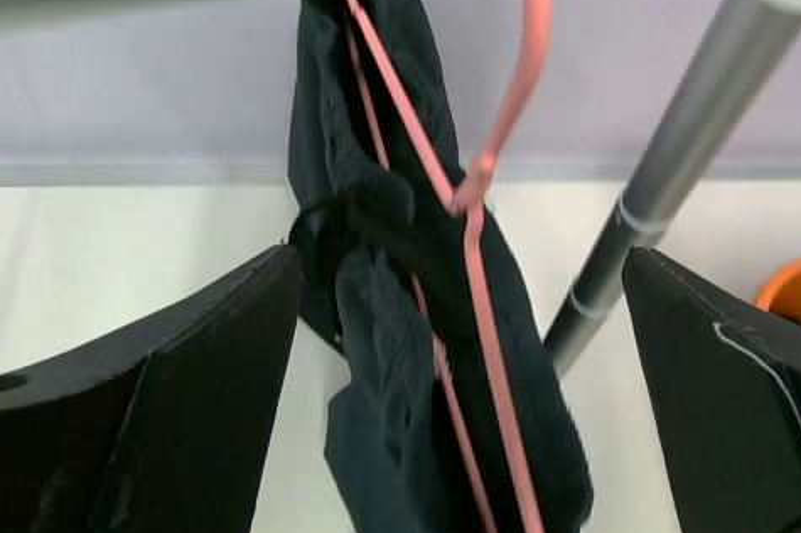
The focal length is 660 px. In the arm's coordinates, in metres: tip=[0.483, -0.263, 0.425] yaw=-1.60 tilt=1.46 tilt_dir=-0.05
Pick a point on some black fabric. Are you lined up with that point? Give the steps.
Black fabric: pixel (425, 522)
Spot straight below the gripper: (430, 398)
Offset right in the image ≈ -0.001 m
Offset up in the image ≈ -0.041 m
Image right, in the arm's axes = (cos(yaw), sin(yaw)) = (cos(-1.60), sin(-1.60)) = (-0.029, -1.000)
Image up, in the arm's axes = (-sin(yaw), cos(yaw)) = (1.000, -0.029)
Move = offset right * image right + offset up * image up = -0.001 * (-0.029, -1.000) + (-0.041) * (1.000, -0.029) = (-0.041, 0.002) m
New position = tip + move = (0.483, -0.263) + (-0.041, 0.002) = (0.442, -0.261) m
Distance to move = sqrt((-0.041)^2 + 0.002^2) = 0.041 m
Lined up (within 0.02 m)? 0.041 >= 0.02, so no
